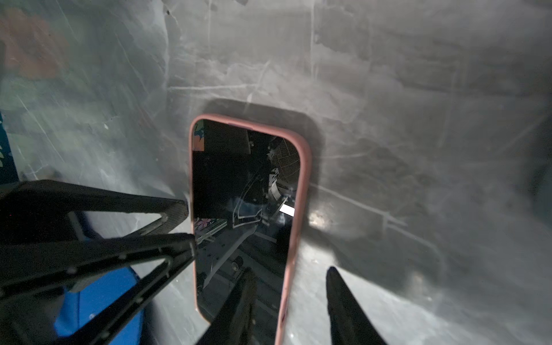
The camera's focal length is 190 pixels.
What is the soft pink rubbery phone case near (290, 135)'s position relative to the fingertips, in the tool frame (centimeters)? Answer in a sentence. The end effector reaches the soft pink rubbery phone case near (290, 135) with its fingertips after moving 0.2cm right, 5.9cm up and 2.5cm forward.
